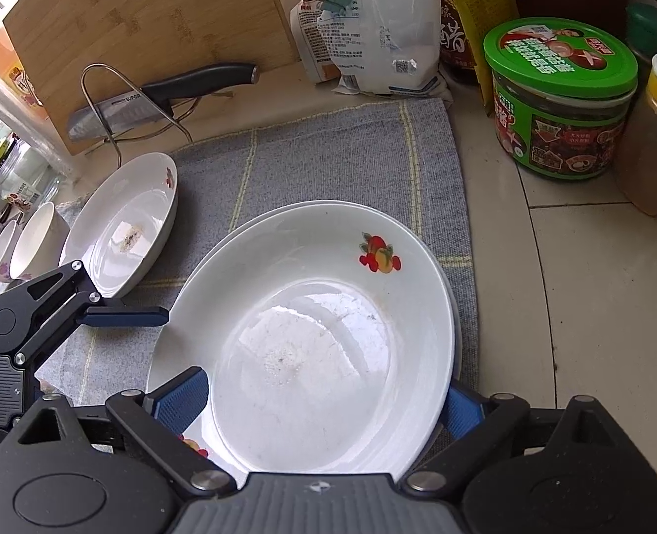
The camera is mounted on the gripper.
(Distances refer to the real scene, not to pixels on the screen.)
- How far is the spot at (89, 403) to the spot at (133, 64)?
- Estimated: 34.2 cm.
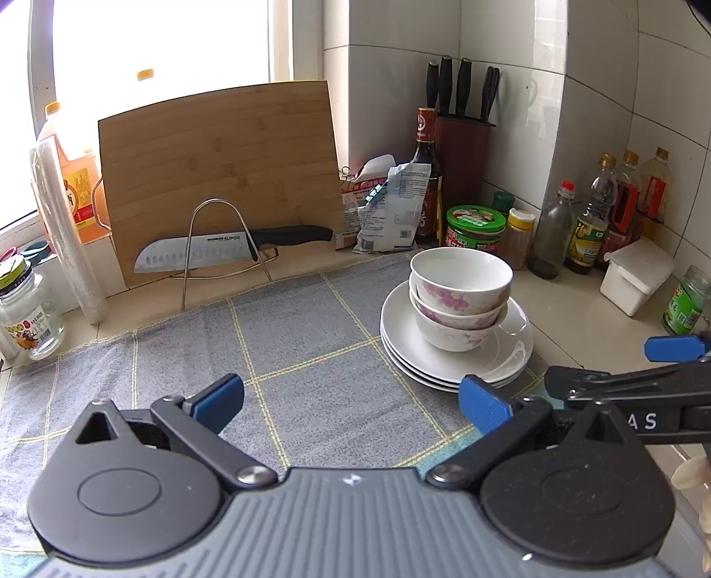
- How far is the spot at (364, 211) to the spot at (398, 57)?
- Estimated: 30.5 cm.
